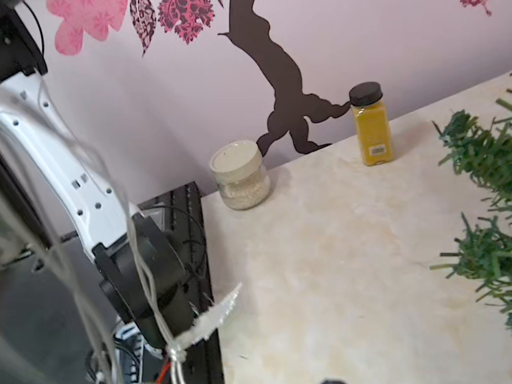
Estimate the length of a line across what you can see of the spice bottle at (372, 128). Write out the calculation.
Real size ~ 11.2 cm
Edges: (363, 82), (379, 163)
Size in pixels = sqrt((379 - 363)**2 + (163 - 82)**2) = 83 px
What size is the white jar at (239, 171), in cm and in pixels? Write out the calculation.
Real size ~ 10.0 cm
Edges: (229, 143), (252, 206)
Size in pixels = sqrt((252 - 229)**2 + (206 - 143)**2) = 67 px
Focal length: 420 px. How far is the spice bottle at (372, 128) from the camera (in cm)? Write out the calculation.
Distance from the camera = focal length * real size / size in pixels = 420 * 11.2 / 83 = 56.7 cm
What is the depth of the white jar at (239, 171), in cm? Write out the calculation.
Distance from the camera = focal length * real size / size in pixels = 420 * 10.0 / 67 = 62.7 cm
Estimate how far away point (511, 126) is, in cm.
20.5
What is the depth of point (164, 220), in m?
0.705
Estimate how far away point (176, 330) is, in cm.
41.3
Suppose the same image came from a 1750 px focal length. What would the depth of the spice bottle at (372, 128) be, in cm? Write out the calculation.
Distance from the camera = focal length * real size / size in pixels = 1750 * 11.2 / 83 = 236.1 cm
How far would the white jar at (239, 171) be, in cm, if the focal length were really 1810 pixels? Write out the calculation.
Distance from the camera = focal length * real size / size in pixels = 1810 * 10.0 / 67 = 270.1 cm
